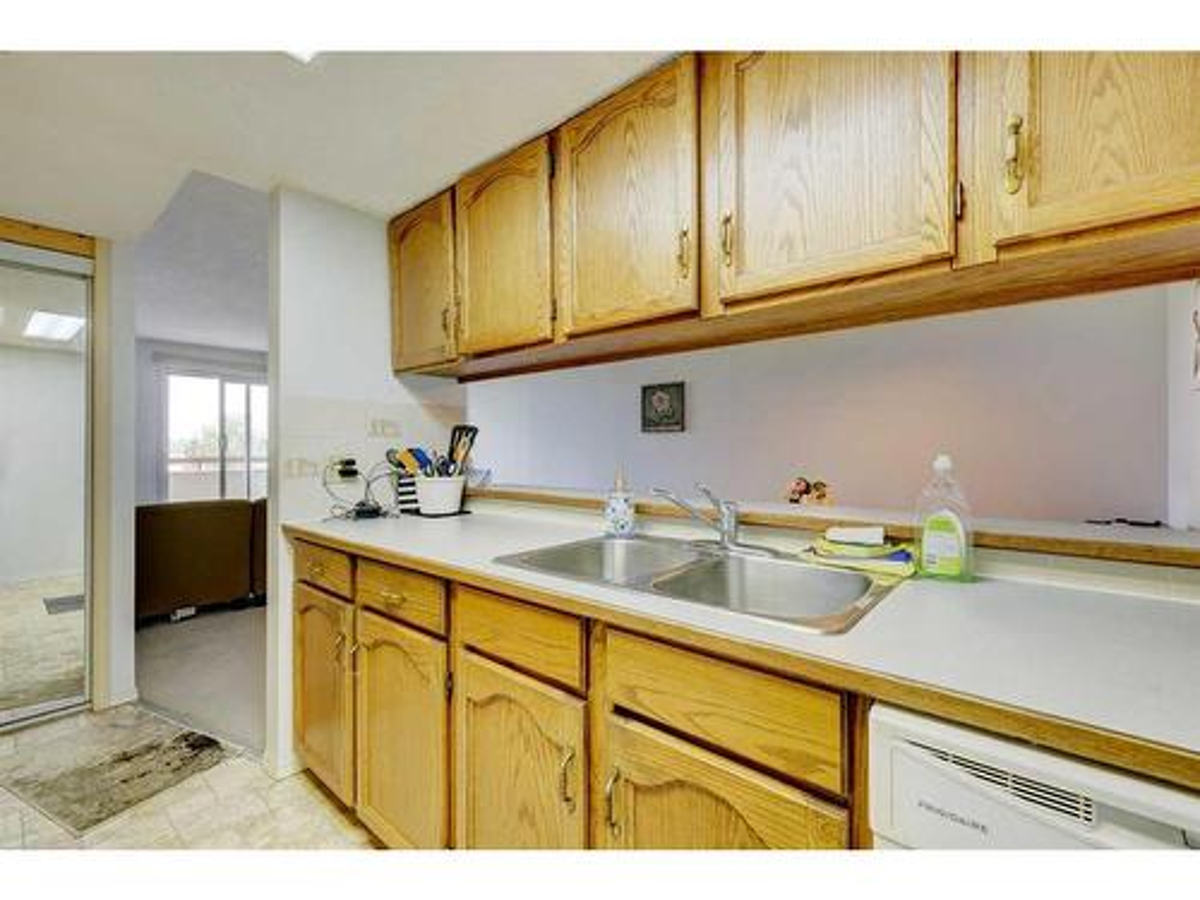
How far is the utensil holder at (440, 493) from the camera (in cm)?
184.7
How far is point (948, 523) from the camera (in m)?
0.98
